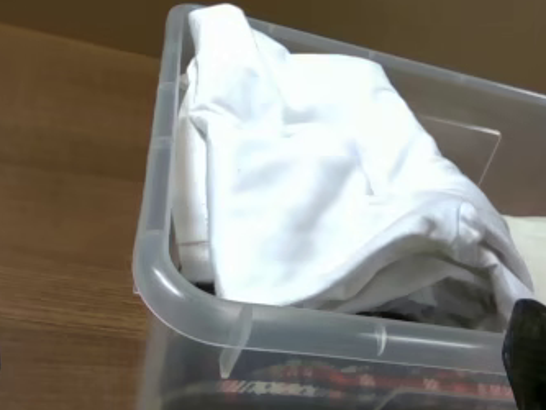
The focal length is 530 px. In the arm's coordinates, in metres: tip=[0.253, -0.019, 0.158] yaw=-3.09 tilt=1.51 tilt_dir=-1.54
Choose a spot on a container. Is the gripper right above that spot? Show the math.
Container: at (253, 366)
Where the gripper would land: below the picture
Error right in the picture ≈ 0.020 m
Error up in the picture ≈ 0.043 m
Picture right, in the arm's axes = (cos(yaw), sin(yaw)) = (cos(-3.09), sin(-3.09)) = (-0.999, -0.052)
Picture up, in the arm's axes = (-sin(yaw), cos(yaw)) = (0.052, -0.999)
Move = error right · picture right + error up · picture up = 0.020 · (-0.999, -0.052) + 0.043 · (0.052, -0.999) = (-0.018, -0.044) m
Goal = tip + move = (0.253, -0.019) + (-0.018, -0.044) = (0.235, -0.063) m
Length of the move = √((-0.018)² + (-0.044)²) = 0.048 m
Lined up (within 0.02 m)? 0.048 ≥ 0.02, so no
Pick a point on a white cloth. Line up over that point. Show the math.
White cloth: at (333, 218)
Where the gripper would land: below the picture
Error right in the picture ≈ 0.052 m
Error up in the picture ≈ 0.111 m
Picture right, in the arm's axes = (cos(yaw), sin(yaw)) = (cos(-3.09), sin(-3.09)) = (-0.999, -0.052)
Picture up, in the arm's axes = (-sin(yaw), cos(yaw)) = (0.052, -0.999)
Move = error right · picture right + error up · picture up = 0.052 · (-0.999, -0.052) + 0.111 · (0.052, -0.999) = (-0.046, -0.114) m
Goal = tip + move = (0.253, -0.019) + (-0.046, -0.114) = (0.207, -0.133) m
Length of the move = √((-0.046)² + (-0.114)²) = 0.123 m
Already lined up (within 0.02 m)? 0.123 ≥ 0.02, so no
